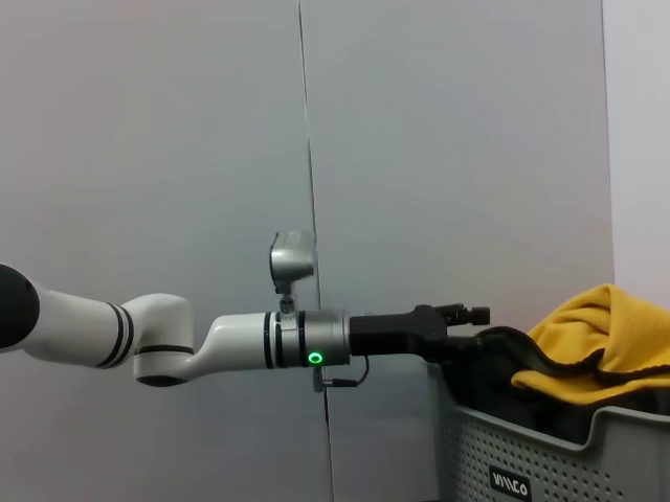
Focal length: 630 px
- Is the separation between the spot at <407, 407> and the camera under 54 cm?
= No
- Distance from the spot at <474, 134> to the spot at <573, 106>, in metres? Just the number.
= 0.14
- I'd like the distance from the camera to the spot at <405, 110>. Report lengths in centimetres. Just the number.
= 77
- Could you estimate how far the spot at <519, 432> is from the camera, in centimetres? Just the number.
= 52
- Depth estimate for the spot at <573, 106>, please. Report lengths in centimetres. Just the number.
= 83
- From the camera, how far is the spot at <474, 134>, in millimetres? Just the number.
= 793
